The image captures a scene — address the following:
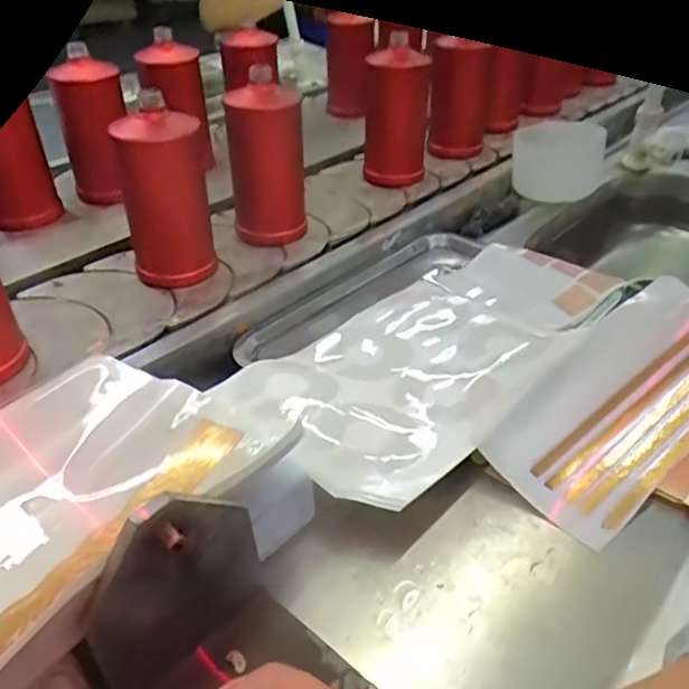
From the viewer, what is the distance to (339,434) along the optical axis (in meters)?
0.476

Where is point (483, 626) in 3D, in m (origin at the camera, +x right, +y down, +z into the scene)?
(0.085, 0.173, 0.383)

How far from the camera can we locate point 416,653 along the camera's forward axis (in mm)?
373

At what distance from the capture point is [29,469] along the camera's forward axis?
43.8 centimetres

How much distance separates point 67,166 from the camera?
2.881 ft

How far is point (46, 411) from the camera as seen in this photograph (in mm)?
478

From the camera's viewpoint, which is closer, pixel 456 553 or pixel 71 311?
pixel 456 553

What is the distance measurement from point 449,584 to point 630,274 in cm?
80.2

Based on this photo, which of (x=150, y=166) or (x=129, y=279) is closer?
(x=150, y=166)

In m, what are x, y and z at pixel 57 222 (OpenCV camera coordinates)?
(-0.379, -0.162, 0.825)

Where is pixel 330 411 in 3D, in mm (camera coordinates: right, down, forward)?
(-12, 57, 535)

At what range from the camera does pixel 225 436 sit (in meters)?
0.441

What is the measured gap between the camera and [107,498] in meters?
0.410

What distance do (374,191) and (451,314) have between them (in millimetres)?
323

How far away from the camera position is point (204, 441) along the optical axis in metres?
0.442

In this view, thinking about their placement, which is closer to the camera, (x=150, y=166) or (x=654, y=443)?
(x=654, y=443)

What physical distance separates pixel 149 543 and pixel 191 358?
304 mm

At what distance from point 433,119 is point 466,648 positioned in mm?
851

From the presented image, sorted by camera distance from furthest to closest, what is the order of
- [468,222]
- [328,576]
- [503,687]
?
[468,222] → [328,576] → [503,687]

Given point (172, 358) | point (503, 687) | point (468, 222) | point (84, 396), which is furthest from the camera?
point (468, 222)

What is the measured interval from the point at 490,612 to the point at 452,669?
4.4 centimetres

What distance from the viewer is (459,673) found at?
0.363 meters

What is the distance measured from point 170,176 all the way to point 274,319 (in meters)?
0.181
